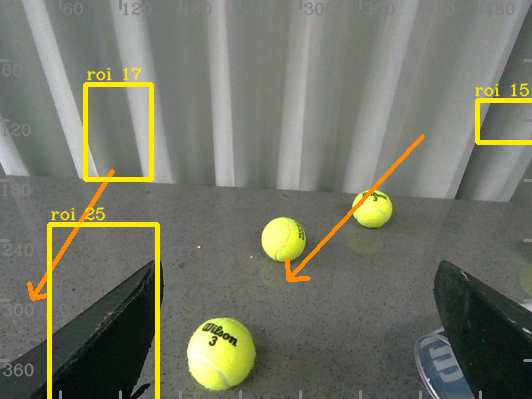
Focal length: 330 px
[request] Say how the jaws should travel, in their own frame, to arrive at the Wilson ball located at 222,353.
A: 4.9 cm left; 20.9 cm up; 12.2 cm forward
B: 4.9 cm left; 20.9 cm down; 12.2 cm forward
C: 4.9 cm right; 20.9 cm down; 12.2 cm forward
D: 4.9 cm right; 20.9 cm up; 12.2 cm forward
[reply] B: 4.9 cm left; 20.9 cm down; 12.2 cm forward
